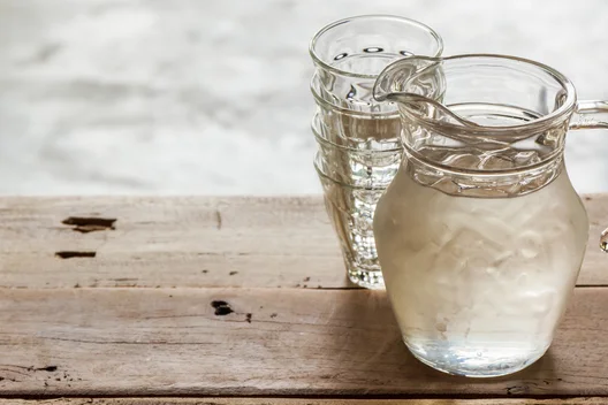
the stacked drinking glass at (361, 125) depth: 39 inches
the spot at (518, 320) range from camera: 36 inches
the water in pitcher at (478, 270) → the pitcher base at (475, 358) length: 3 inches
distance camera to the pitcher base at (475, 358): 37 inches
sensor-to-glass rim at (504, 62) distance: 37 inches
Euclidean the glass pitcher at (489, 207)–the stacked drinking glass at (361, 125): 5 inches
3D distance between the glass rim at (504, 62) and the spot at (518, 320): 6 inches
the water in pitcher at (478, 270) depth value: 35 inches
